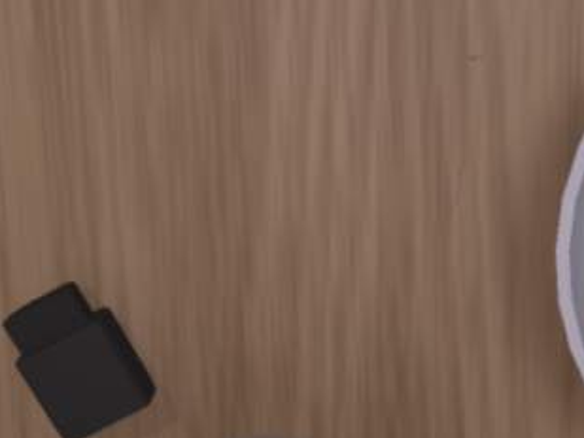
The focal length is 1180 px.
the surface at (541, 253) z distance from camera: 31 cm.
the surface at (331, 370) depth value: 32 cm.
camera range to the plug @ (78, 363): 31 cm.
